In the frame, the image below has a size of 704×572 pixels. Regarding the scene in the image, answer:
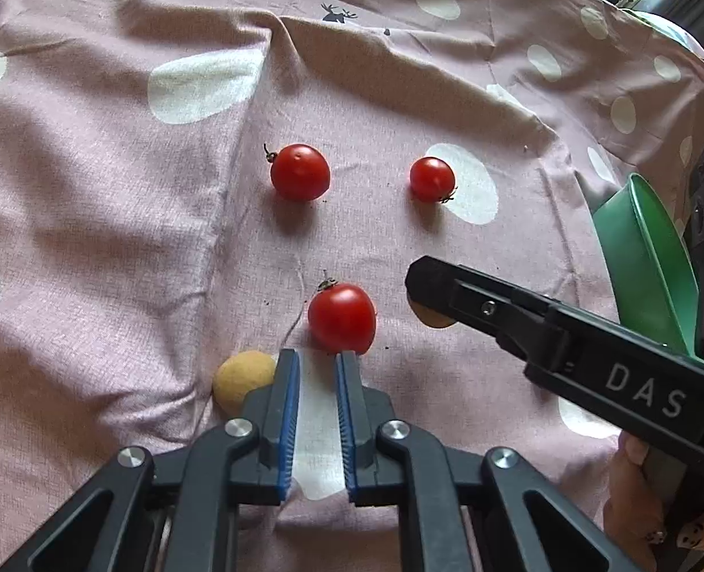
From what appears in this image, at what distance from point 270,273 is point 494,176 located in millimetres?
198

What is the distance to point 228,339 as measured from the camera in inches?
5.30

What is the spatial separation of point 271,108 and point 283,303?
4.58 inches

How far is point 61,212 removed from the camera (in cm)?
11.0

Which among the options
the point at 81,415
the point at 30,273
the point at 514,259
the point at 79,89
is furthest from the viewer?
the point at 514,259

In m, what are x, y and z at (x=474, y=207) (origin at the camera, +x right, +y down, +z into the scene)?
(0.086, -0.054, 0.232)

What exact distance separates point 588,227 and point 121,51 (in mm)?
365

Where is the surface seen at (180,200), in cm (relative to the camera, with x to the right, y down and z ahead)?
(-6.6, -3.3, 12.3)

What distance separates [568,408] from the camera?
0.198m

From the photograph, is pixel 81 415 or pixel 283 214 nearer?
pixel 81 415

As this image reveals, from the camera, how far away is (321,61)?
20.9 centimetres

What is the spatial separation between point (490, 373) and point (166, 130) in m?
0.214

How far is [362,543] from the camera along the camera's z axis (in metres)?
0.101

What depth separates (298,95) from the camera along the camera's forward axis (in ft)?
0.661

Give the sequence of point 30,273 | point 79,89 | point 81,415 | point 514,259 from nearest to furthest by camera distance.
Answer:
1. point 81,415
2. point 30,273
3. point 79,89
4. point 514,259

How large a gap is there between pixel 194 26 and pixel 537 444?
33.0 centimetres

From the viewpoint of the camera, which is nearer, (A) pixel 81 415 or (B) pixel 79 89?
(A) pixel 81 415

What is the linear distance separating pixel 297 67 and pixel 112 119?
12.2cm

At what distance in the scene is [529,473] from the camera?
0.065 meters

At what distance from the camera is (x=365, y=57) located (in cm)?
21.4

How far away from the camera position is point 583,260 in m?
0.232

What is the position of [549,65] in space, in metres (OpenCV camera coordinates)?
(0.313, -0.330, 0.398)

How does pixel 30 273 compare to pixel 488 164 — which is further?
pixel 488 164
